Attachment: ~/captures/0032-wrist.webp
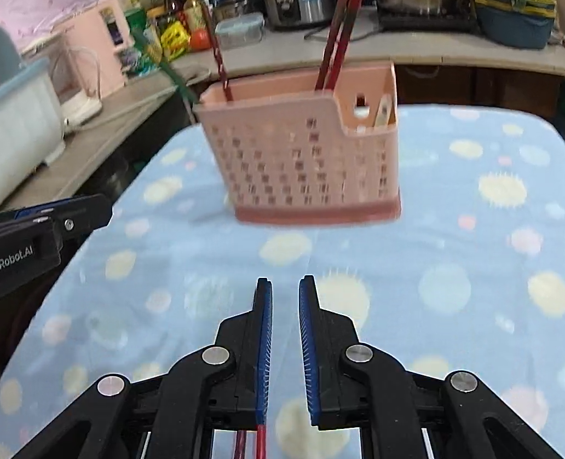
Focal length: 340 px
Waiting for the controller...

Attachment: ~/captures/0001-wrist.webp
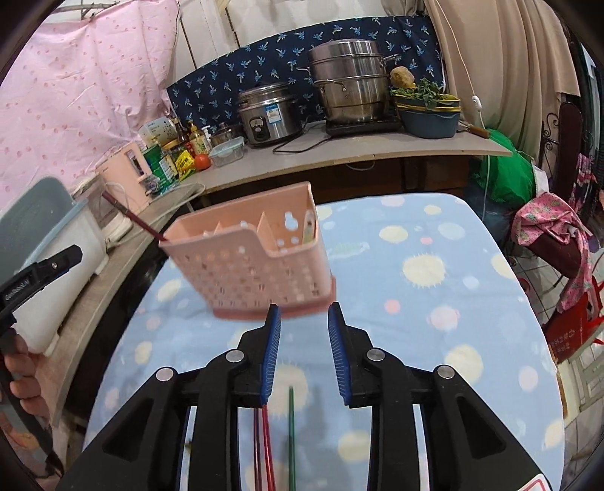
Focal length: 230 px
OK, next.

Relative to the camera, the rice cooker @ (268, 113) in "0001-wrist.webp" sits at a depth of 31 inches.
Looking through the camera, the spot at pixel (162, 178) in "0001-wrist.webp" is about 31 inches away.
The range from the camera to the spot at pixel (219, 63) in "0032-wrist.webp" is 13 inches.
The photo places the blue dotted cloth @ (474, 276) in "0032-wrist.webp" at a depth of 10 inches.
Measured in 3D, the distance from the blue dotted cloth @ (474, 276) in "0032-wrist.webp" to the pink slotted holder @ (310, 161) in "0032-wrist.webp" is 7 inches.
